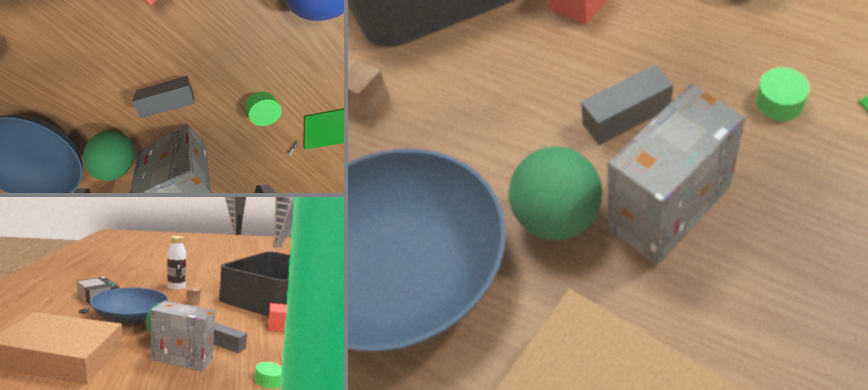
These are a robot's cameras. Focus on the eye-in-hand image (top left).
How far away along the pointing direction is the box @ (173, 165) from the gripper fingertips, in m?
0.114
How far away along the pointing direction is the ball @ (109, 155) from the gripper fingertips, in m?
0.127
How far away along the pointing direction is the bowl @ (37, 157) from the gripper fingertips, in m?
0.184
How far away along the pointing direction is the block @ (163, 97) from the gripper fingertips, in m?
0.155
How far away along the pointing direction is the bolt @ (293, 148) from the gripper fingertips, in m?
0.167
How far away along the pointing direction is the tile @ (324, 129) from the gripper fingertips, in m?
0.169
